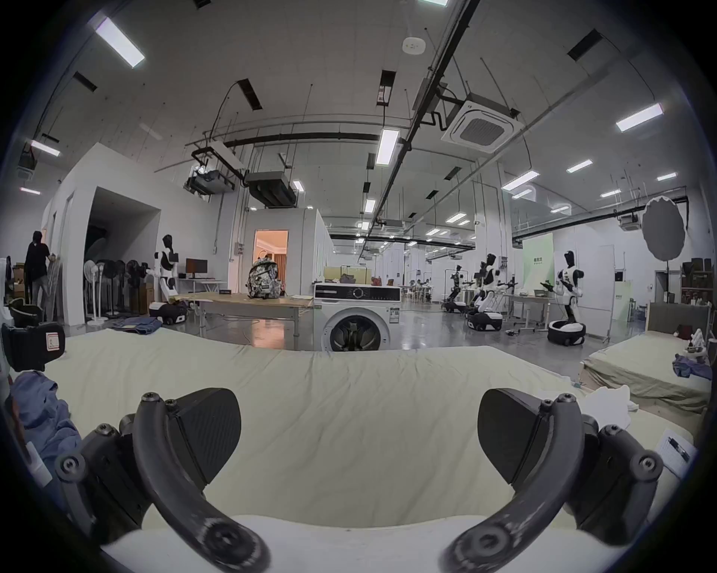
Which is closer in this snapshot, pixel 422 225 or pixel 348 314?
pixel 348 314

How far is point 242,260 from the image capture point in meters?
6.10

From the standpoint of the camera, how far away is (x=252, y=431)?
0.32 meters

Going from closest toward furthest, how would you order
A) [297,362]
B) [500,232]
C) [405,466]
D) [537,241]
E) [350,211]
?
1. [405,466]
2. [297,362]
3. [537,241]
4. [500,232]
5. [350,211]

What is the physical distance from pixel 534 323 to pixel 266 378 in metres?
5.78

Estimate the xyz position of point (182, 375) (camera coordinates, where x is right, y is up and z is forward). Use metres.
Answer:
(-0.527, -0.266, 0.455)

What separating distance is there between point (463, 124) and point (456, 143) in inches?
20.58

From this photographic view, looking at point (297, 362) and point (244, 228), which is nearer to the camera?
point (297, 362)

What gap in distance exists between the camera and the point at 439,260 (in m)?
7.45

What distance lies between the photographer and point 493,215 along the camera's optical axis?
5.70m

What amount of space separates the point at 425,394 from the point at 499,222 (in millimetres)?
7154

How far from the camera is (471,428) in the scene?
1.126ft

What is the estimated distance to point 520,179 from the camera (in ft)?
11.74

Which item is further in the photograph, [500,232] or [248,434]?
[500,232]

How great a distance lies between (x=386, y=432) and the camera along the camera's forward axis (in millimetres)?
360

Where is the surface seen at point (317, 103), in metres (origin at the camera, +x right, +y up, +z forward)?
(-0.882, 4.004, 3.454)

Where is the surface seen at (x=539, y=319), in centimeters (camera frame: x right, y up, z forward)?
(454.8, -82.9, 404.3)

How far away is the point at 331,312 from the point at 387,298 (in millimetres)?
388

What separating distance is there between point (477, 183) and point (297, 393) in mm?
7886

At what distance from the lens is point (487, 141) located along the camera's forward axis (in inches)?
100.06

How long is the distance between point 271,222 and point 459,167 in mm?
6813

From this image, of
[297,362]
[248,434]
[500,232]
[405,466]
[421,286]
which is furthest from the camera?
[421,286]

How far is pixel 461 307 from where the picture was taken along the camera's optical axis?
5.93 meters
